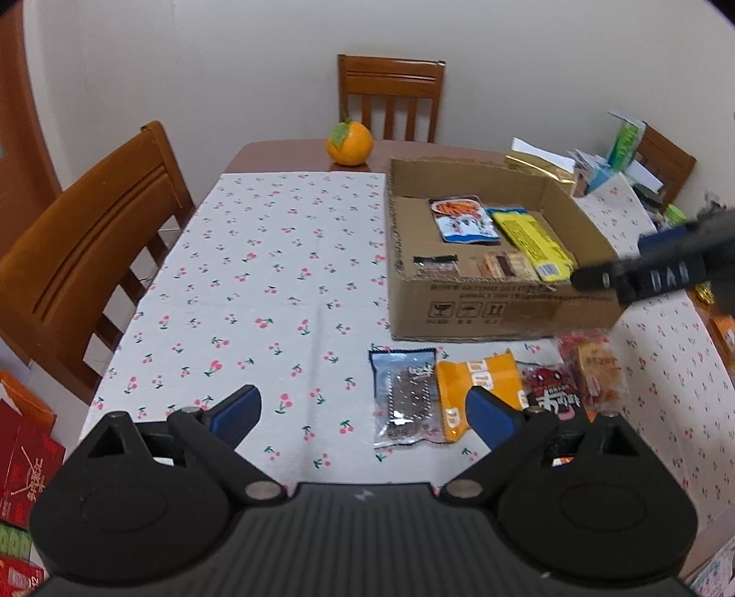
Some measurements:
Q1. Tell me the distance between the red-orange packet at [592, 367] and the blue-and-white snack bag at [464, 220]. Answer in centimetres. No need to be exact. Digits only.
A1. 23

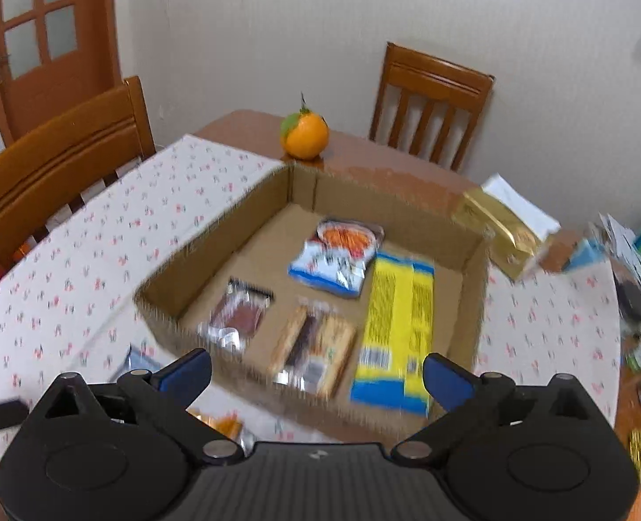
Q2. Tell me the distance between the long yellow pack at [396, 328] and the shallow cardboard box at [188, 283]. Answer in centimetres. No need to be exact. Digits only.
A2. 19

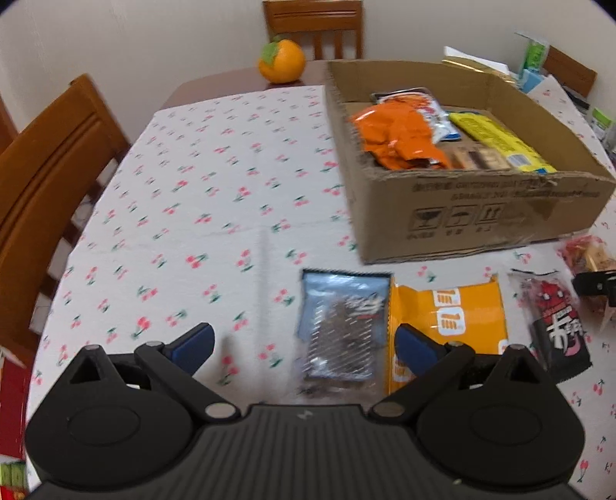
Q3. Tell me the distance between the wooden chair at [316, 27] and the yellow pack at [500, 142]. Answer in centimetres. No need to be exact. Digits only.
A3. 98

